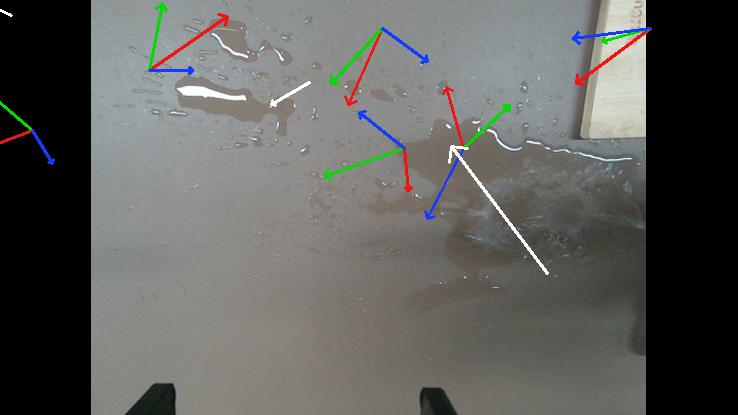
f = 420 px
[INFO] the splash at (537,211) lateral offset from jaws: Right: 24.2 cm
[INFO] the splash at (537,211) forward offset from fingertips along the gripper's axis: 29.8 cm
